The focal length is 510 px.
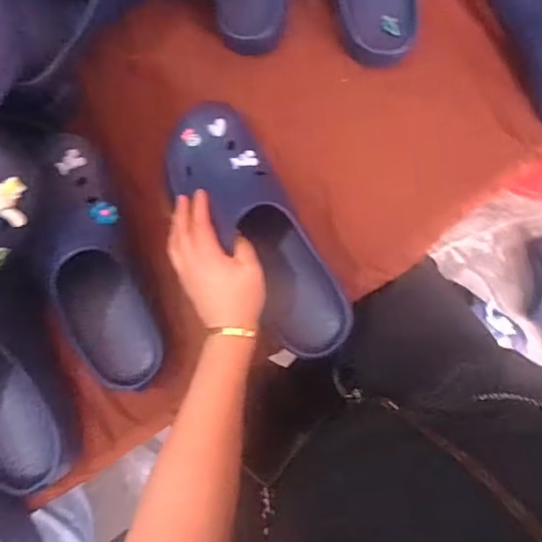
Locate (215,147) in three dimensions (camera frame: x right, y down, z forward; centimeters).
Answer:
(-5.9, -13.3, 54.0)

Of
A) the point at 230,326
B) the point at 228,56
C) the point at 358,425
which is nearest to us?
the point at 230,326

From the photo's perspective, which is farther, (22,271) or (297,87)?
(297,87)

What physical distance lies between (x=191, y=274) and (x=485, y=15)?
0.463 metres

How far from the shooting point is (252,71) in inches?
23.91

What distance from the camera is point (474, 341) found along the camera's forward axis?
0.567 m

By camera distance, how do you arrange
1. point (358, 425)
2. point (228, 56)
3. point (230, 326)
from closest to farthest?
point (230, 326) < point (358, 425) < point (228, 56)

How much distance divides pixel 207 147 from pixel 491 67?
0.346m

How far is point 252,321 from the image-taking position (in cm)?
49.7

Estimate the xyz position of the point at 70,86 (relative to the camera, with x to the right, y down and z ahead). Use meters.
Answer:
(-0.231, -0.215, 0.584)

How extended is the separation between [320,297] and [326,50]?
11.94 inches

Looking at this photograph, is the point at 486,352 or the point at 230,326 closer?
the point at 230,326

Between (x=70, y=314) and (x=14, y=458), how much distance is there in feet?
0.534

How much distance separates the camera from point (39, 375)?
55.6 centimetres

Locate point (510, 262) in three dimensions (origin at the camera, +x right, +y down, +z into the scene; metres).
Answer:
(0.581, -0.022, 1.203)

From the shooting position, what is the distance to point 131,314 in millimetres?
560

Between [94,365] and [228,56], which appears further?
[228,56]

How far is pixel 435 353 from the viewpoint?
569 mm

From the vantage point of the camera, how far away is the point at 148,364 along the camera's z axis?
0.554 m

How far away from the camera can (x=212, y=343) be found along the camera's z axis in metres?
0.494

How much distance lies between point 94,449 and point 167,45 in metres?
0.483

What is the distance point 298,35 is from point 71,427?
0.522 metres

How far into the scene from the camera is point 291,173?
583 millimetres
